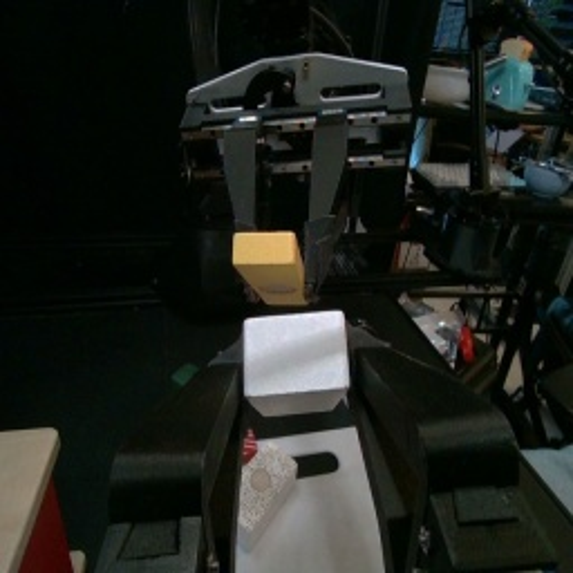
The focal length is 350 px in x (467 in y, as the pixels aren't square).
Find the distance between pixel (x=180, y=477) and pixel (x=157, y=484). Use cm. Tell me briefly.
The Euclidean distance from pixel (x=180, y=477) to pixel (x=157, y=484) measures 0.4 cm.
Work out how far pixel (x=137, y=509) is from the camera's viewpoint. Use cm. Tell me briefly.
Pixel (x=137, y=509) sits 6.8 cm from the camera.
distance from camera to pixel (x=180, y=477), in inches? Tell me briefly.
Pixel (x=180, y=477) is at a depth of 2.7 in.
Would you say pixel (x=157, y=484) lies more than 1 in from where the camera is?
yes
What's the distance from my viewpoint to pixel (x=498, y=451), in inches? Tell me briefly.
Pixel (x=498, y=451) sits 2.9 in from the camera.
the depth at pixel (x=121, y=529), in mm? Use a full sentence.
In this image, the depth of pixel (x=121, y=529) is roughly 68 mm.
